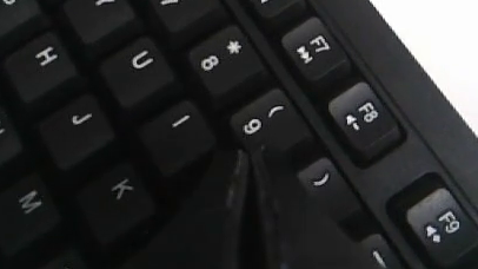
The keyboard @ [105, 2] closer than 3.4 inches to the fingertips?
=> Yes.
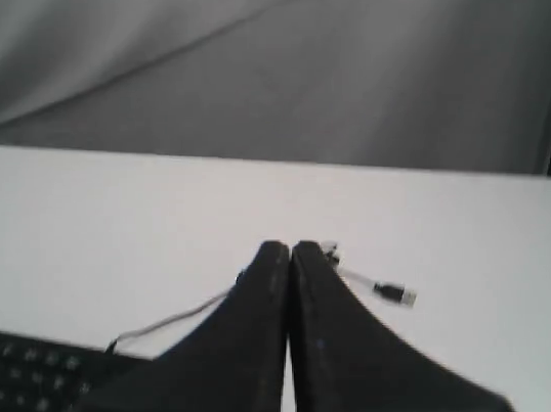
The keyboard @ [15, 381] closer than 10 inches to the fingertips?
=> No.
